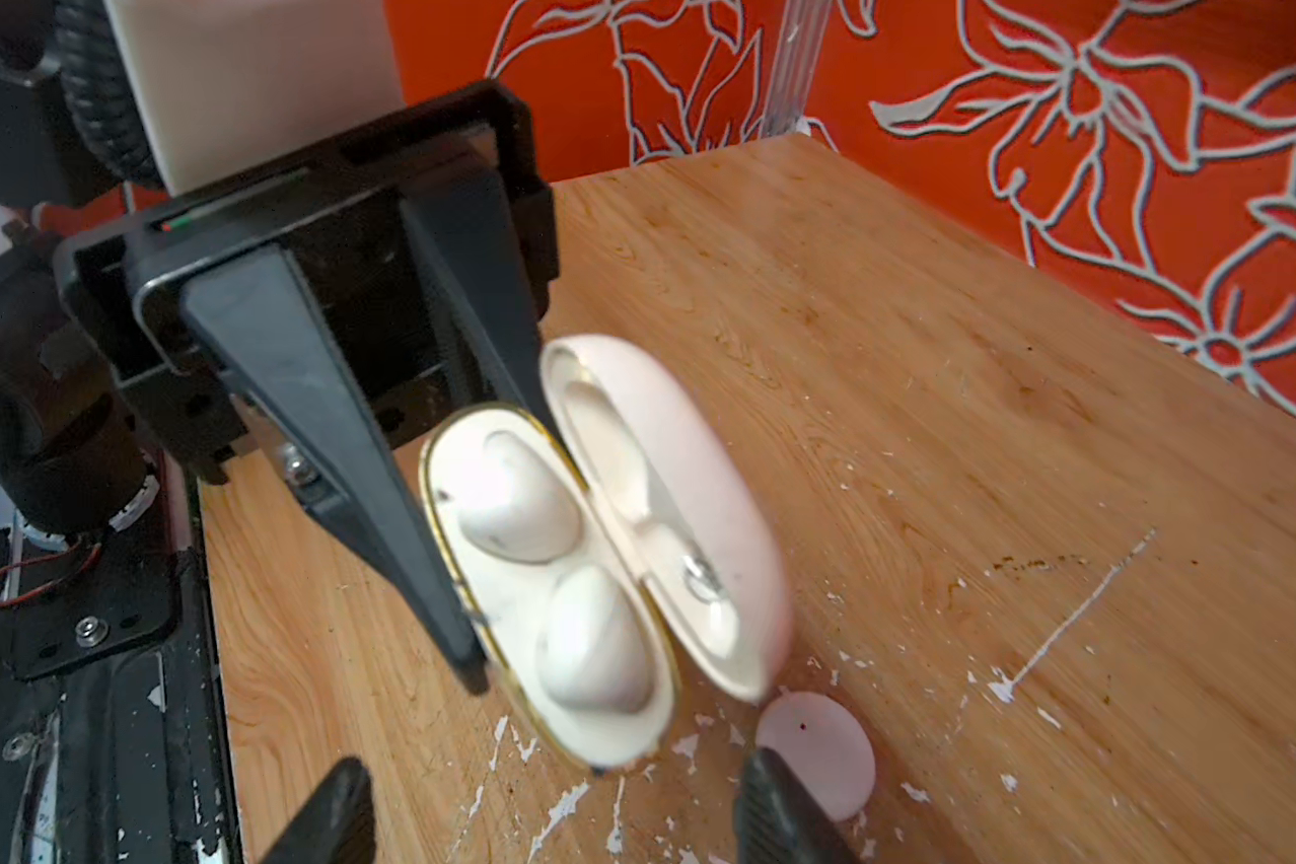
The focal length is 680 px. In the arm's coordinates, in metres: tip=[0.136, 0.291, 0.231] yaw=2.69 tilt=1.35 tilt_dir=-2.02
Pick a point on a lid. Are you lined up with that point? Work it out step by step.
Lid: at (692, 525)
Spot straight below the gripper: (548, 786)
Gap right in the picture: about 0.019 m
Gap up in the picture: about 0.018 m
Picture right, in the arm's axes = (cos(yaw), sin(yaw)) = (cos(2.69), sin(2.69)) = (-0.900, 0.436)
Picture up, in the arm's axes = (-sin(yaw), cos(yaw)) = (-0.436, -0.900)
Move = gap right * picture right + gap up * picture up = 0.019 * (-0.900, 0.436) + 0.018 * (-0.436, -0.900) = (-0.025, -0.008) m
Goal = tip + move = (0.136, 0.291) + (-0.025, -0.008) = (0.111, 0.283) m
Distance to move = sqrt((-0.025)^2 + (-0.008)^2) = 0.026 m
Lined up (within 0.02 m)? 0.026 >= 0.02, so no
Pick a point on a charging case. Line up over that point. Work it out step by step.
Charging case: at (556, 570)
Spot straight below the gripper: (548, 786)
Gap right in the picture: about 0.002 m
Gap up in the picture: about 0.020 m
Picture right, in the arm's axes = (cos(yaw), sin(yaw)) = (cos(2.69), sin(2.69)) = (-0.900, 0.436)
Picture up, in the arm's axes = (-sin(yaw), cos(yaw)) = (-0.436, -0.900)
Move = gap right * picture right + gap up * picture up = 0.002 * (-0.900, 0.436) + 0.020 * (-0.436, -0.900) = (-0.011, -0.017) m
Goal = tip + move = (0.136, 0.291) + (-0.011, -0.017) = (0.125, 0.274) m
Distance to move = sqrt((-0.011)^2 + (-0.017)^2) = 0.02025 m
Already lined up (within 0.02 m)? 0.02025 >= 0.02, so no
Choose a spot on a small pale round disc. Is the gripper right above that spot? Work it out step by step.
Small pale round disc: at (816, 746)
Spot straight below the gripper: (548, 786)
Gap right in the picture: about 0.116 m
Gap up in the picture: about 0.095 m
Picture right, in the arm's axes = (cos(yaw), sin(yaw)) = (cos(2.69), sin(2.69)) = (-0.900, 0.436)
Picture up, in the arm's axes = (-sin(yaw), cos(yaw)) = (-0.436, -0.900)
Move = gap right * picture right + gap up * picture up = 0.116 * (-0.900, 0.436) + 0.095 * (-0.436, -0.900) = (-0.146, -0.035) m
Goal = tip + move = (0.136, 0.291) + (-0.146, -0.035) = (-0.010, 0.256) m
Distance to move = sqrt((-0.146)^2 + (-0.035)^2) = 0.150 m
Lined up (within 0.02 m)? 0.150 >= 0.02, so no
